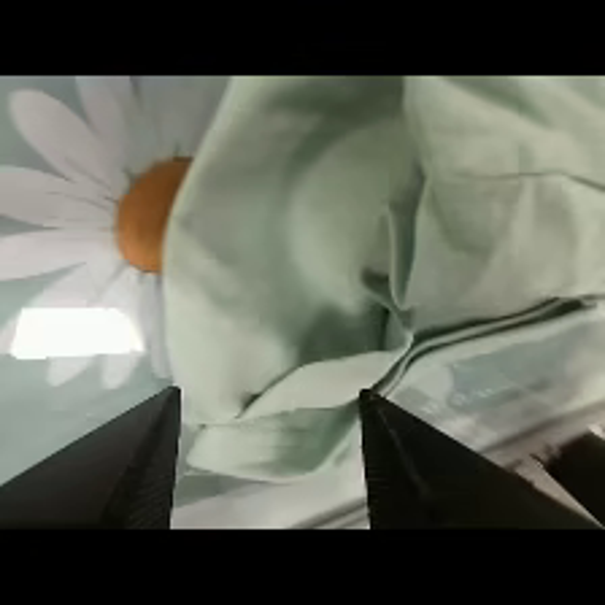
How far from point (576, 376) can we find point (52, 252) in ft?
1.646

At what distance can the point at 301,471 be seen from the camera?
12.98 inches

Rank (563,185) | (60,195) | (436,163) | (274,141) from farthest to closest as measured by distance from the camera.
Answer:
1. (563,185)
2. (436,163)
3. (274,141)
4. (60,195)

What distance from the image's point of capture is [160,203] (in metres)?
0.199

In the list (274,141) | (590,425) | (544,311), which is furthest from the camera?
(590,425)

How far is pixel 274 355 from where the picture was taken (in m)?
0.271

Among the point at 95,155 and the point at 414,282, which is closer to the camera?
the point at 95,155

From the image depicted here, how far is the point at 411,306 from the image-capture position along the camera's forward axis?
319 mm

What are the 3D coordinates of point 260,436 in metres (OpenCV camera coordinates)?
(-0.010, 0.056, 0.295)

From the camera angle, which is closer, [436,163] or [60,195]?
[60,195]

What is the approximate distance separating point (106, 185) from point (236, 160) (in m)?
0.045

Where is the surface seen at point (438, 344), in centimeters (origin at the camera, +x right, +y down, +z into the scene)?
(8.6, 1.7, 35.5)

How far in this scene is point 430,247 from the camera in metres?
0.305

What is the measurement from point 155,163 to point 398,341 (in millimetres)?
171

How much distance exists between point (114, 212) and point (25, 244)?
0.089ft

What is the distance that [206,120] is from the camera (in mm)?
196

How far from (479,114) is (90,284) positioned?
0.184m

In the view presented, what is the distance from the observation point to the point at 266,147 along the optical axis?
0.215 m

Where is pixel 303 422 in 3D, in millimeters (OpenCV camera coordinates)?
(10, 53, 311)

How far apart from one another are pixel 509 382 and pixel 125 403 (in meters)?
0.322

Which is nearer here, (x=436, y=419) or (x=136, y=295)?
(x=136, y=295)

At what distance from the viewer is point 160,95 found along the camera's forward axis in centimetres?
18.4

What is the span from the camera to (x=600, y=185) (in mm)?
386
